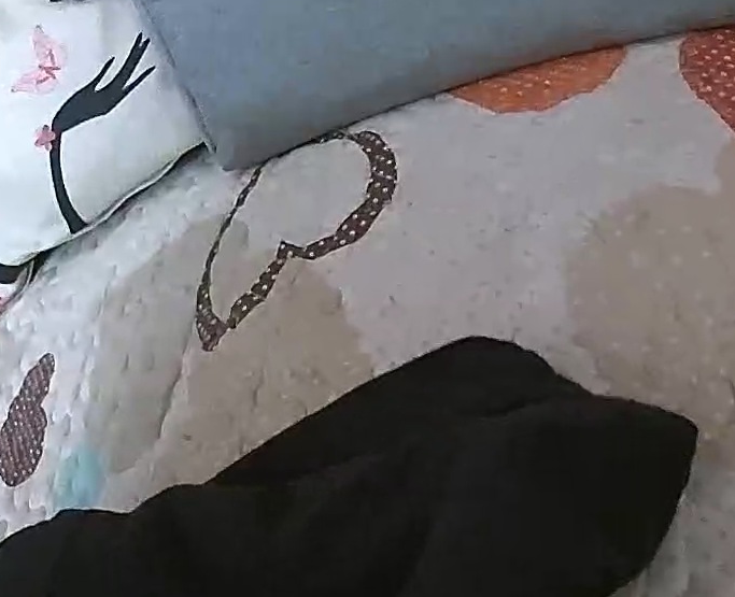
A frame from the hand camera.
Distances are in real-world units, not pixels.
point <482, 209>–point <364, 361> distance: 6 cm
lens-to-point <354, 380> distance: 20 cm
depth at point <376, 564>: 11 cm
